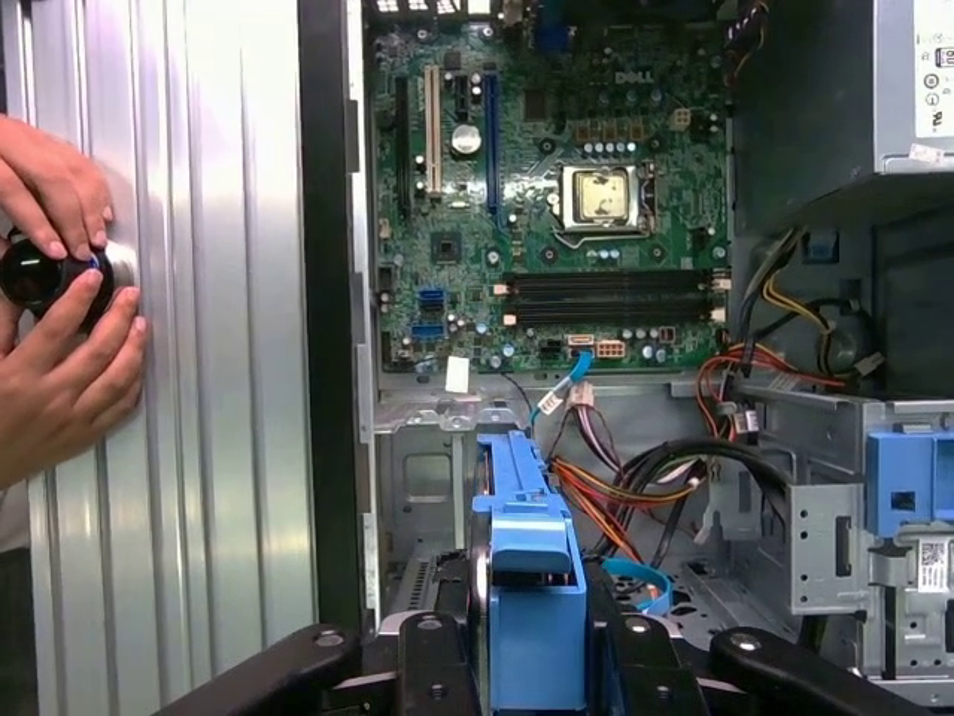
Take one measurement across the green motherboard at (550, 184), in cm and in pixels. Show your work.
Real size: about 21.8 cm
Opposite edges: (550, 52), (550, 367)
Size in pixels = 367 - 52 = 315 px
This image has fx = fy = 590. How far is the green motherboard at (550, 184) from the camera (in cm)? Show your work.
Distance from the camera = focal length * real size / size in pixels = 590 * 21.8 / 315 = 40.8 cm
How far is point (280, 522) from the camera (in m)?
0.437
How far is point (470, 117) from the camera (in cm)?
40.7
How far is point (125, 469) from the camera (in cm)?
43.5
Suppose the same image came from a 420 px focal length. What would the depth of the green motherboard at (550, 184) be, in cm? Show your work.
Distance from the camera = focal length * real size / size in pixels = 420 * 21.8 / 315 = 29.1 cm
